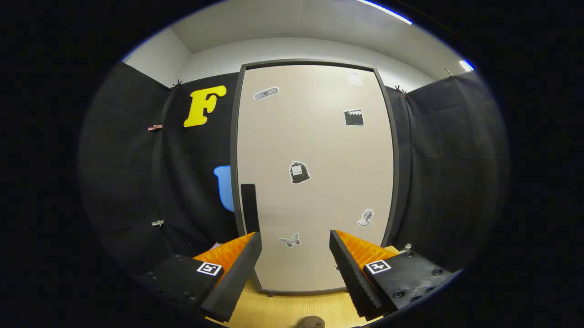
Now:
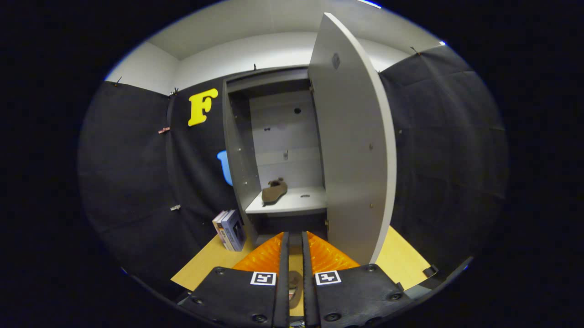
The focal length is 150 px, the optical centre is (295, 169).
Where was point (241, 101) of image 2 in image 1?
hidden
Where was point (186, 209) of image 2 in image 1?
[171, 227]
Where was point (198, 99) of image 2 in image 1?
[201, 96]
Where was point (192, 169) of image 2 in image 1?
[181, 182]
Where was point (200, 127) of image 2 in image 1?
[197, 131]
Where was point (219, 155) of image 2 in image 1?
[216, 169]
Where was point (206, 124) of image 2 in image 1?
[205, 127]
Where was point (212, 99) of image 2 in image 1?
[218, 98]
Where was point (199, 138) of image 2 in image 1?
[194, 144]
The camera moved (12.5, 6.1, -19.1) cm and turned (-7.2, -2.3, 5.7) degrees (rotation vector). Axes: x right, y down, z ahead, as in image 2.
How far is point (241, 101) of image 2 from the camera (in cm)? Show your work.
Match in image 1: hidden, so can't triangulate
Depth ~ 65.1 cm
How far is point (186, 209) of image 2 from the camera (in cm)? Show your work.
Match in image 1: (171, 227)
Lens distortion: too large to triangulate
Depth ~ 93.1 cm
